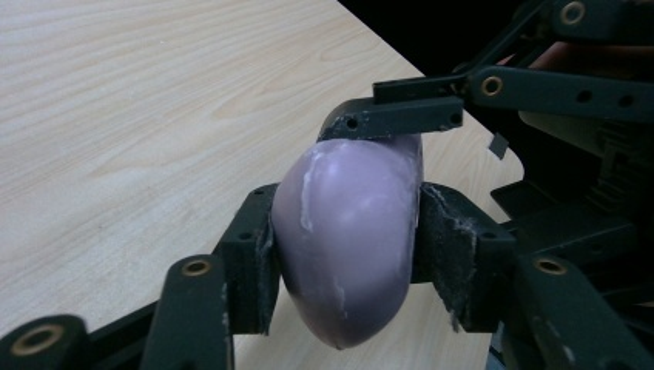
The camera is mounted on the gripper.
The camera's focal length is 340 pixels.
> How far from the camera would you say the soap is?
7.2 cm
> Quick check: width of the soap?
3.2 cm
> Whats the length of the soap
4.9 cm
